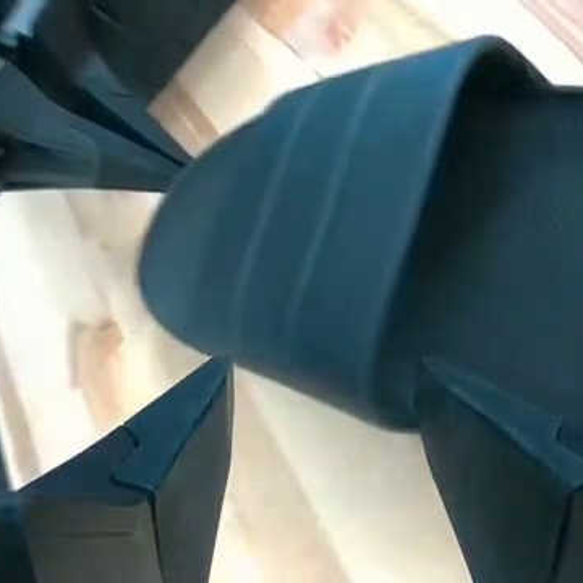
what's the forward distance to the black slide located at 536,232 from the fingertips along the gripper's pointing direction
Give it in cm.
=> About 4.8 cm
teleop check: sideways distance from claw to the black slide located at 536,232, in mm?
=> 59 mm to the right
